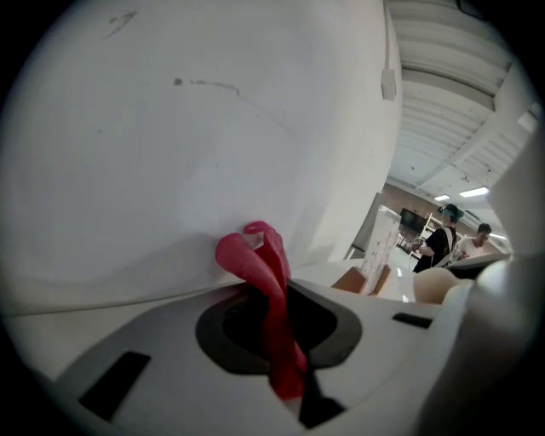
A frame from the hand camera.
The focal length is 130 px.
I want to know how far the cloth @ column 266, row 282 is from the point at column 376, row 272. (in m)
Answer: 0.173
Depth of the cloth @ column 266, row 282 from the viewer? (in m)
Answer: 0.088
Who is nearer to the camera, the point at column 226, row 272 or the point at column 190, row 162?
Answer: point at column 190, row 162
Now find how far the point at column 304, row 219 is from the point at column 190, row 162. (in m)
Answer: 0.174
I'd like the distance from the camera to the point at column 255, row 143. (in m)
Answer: 0.094
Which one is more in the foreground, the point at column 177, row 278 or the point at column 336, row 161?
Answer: point at column 177, row 278
